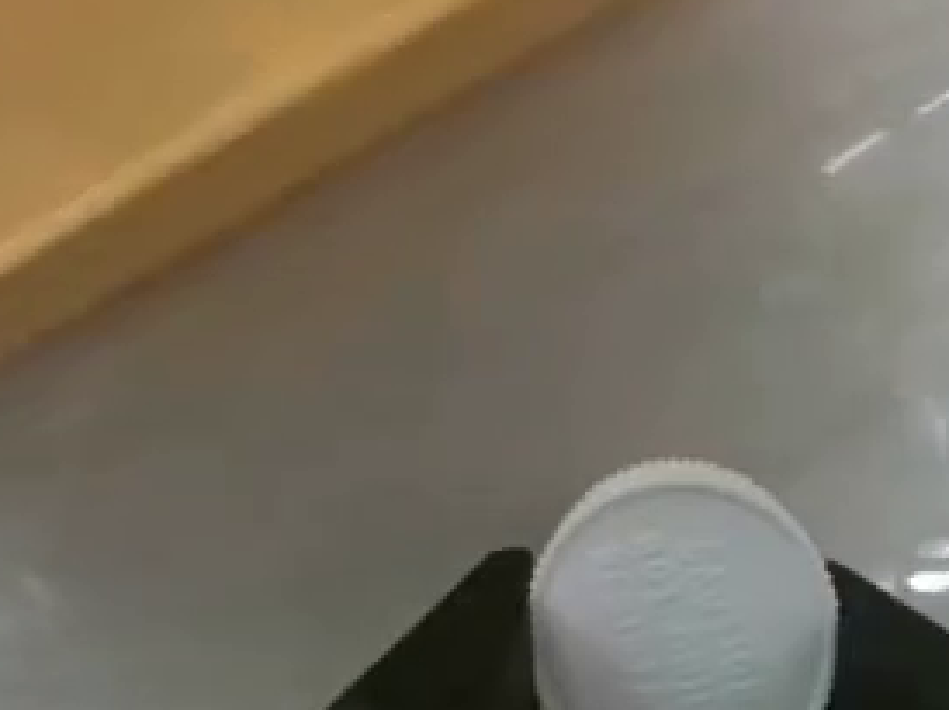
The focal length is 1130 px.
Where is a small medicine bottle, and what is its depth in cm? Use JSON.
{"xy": [684, 628], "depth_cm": 9.0}
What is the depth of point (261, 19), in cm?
16.2
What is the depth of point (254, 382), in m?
0.161
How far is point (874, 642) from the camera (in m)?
0.084
